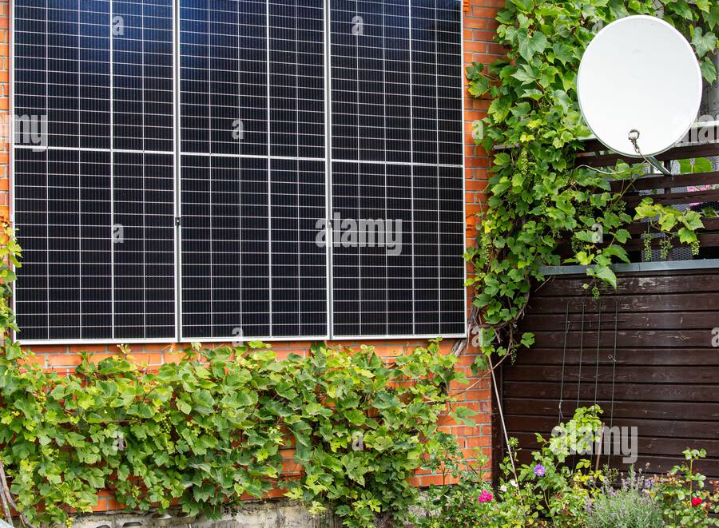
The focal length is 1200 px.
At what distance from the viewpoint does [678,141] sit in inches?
340

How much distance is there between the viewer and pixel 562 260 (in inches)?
380

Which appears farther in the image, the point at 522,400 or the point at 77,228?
the point at 522,400

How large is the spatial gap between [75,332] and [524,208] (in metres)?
3.64

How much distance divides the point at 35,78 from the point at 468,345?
3964mm

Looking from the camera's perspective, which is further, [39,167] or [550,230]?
[550,230]

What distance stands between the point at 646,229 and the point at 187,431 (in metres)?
3.77

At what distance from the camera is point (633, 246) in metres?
9.24

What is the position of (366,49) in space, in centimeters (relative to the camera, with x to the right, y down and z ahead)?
(5, -167, 936)

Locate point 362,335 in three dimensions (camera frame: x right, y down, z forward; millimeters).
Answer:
(21, 547, 9200)

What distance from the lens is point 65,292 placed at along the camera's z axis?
815 cm

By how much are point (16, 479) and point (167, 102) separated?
2.81 m

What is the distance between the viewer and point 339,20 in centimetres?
925

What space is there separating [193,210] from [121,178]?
0.57 metres

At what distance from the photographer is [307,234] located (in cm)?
903

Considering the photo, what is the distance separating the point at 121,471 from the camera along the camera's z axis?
8123 mm

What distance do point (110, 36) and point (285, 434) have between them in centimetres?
312

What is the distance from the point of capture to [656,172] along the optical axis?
9311 mm

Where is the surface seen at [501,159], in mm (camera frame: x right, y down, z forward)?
(1142, -843, 9654)

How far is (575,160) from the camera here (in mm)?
9569

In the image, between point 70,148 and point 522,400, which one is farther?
point 522,400
